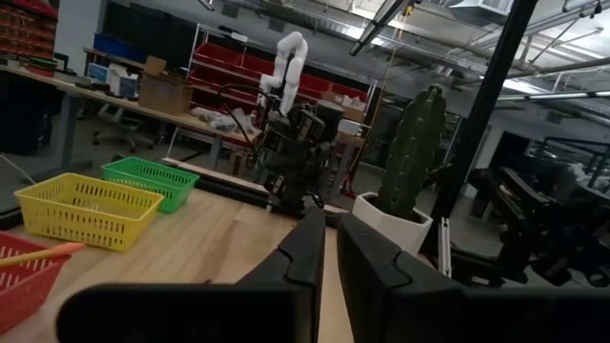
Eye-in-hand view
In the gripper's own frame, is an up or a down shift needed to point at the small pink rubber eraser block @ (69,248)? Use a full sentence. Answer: To aim directly at the small pink rubber eraser block @ (69,248), the end effector must shift, in its own frame, down.
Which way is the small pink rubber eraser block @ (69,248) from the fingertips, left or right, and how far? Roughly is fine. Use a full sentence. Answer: The lateral offset of the small pink rubber eraser block @ (69,248) from the gripper fingertips is 24 cm left.
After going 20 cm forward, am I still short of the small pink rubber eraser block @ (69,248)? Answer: No.
